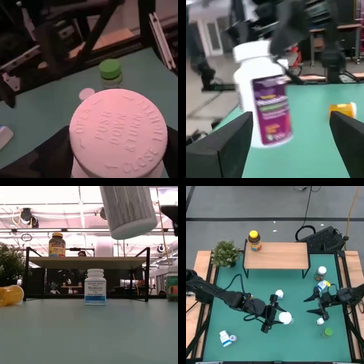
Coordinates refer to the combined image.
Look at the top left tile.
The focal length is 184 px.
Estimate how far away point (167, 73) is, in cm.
45.0
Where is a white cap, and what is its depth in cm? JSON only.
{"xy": [117, 131], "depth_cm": 8.5}
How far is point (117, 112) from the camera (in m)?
0.091
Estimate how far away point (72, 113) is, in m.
0.429
